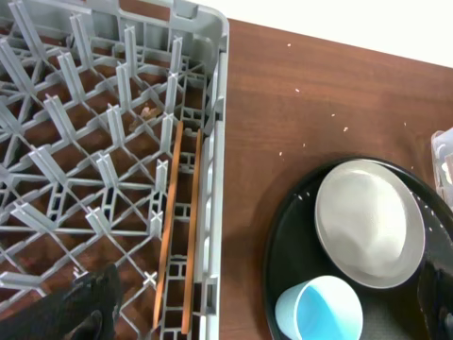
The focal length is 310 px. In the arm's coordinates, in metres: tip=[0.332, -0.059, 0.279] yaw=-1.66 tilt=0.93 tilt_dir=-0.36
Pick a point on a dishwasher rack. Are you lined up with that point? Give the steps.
Dishwasher rack: at (65, 199)
Going straight down, the gripper lands at: (187, 299)
Offset right in the picture ≈ -0.140 m
Offset up in the picture ≈ 0.097 m
Picture right, in the arm's axes = (cos(yaw), sin(yaw)) = (cos(-1.66), sin(-1.66)) = (-0.089, -0.996)
Picture up, in the arm's axes = (-sin(yaw), cos(yaw)) = (0.996, -0.089)
Move = offset right · picture right + offset up · picture up = -0.140 · (-0.089, -0.996) + 0.097 · (0.996, -0.089) = (0.109, 0.131) m
Goal = tip + move = (0.332, -0.059) + (0.109, 0.131) = (0.441, 0.072) m
Distance to move = √(0.109² + 0.131²) = 0.170 m
Lined up (within 0.02 m)? 0.170 ≥ 0.02, so no
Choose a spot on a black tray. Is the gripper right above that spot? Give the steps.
Black tray: at (295, 259)
Going straight down, the gripper lands at: (187, 299)
Offset right in the picture ≈ 0.135 m
Offset up in the picture ≈ 0.052 m
Picture right, in the arm's axes = (cos(yaw), sin(yaw)) = (cos(-1.66), sin(-1.66)) = (-0.089, -0.996)
Picture up, in the arm's axes = (-sin(yaw), cos(yaw)) = (0.996, -0.089)
Move = offset right · picture right + offset up · picture up = 0.135 · (-0.089, -0.996) + 0.052 · (0.996, -0.089) = (0.040, -0.139) m
Goal = tip + move = (0.332, -0.059) + (0.040, -0.139) = (0.372, -0.198) m
Distance to move = √(0.040² + (-0.139)²) = 0.145 m
Lined up (within 0.02 m)? 0.145 ≥ 0.02, so no
